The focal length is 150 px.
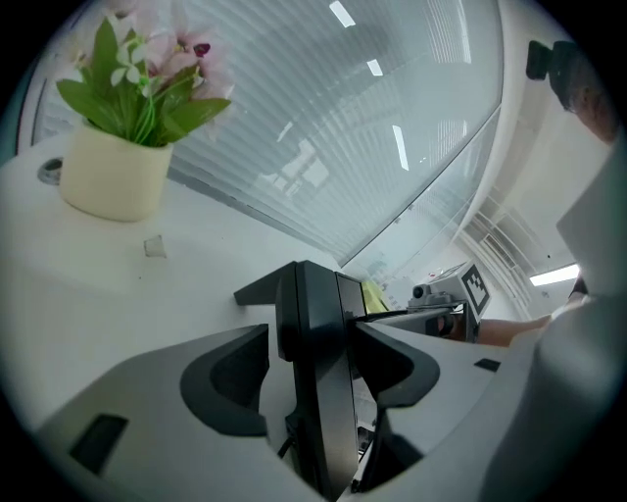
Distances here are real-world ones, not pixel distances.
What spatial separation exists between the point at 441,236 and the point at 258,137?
2137 mm

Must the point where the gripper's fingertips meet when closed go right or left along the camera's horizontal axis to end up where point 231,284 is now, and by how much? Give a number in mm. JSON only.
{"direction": "left", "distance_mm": 120}

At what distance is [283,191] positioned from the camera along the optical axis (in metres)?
0.346

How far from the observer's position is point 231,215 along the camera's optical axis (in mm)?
263

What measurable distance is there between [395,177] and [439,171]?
1.193 ft

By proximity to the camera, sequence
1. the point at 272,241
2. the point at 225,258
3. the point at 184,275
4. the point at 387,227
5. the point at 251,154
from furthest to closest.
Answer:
the point at 387,227 > the point at 272,241 > the point at 251,154 > the point at 225,258 > the point at 184,275

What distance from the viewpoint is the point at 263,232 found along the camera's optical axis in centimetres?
32.3

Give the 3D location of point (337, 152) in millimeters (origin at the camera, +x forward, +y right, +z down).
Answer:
(325, 60, -249)

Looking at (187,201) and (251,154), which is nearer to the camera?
(187,201)

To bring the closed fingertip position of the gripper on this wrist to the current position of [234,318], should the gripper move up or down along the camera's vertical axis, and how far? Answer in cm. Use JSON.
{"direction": "down", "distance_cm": 2.7}

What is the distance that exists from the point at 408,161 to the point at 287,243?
0.519 metres

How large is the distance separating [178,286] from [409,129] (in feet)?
2.128

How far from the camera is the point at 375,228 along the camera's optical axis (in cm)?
65.8

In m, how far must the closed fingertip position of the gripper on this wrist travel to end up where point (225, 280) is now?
0.146

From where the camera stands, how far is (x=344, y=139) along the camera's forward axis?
0.997 ft

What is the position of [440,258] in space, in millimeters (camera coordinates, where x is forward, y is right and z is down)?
(2378, 2483, 119)

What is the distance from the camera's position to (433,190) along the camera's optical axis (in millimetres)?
661

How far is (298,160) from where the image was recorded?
0.992ft

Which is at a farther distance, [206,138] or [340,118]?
[340,118]

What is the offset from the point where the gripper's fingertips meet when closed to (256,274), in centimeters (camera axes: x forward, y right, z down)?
(12.4, -10.3, -1.7)

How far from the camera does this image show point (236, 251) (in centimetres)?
22.8

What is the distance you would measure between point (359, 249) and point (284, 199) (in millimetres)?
487

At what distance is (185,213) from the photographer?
0.176m

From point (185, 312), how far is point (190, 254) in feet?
0.251

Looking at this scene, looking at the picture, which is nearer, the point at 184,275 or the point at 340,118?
the point at 184,275

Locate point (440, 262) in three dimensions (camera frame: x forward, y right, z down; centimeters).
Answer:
(236.7, 247.3, 19.5)

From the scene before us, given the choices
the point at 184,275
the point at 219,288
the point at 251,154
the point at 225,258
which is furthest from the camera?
the point at 251,154
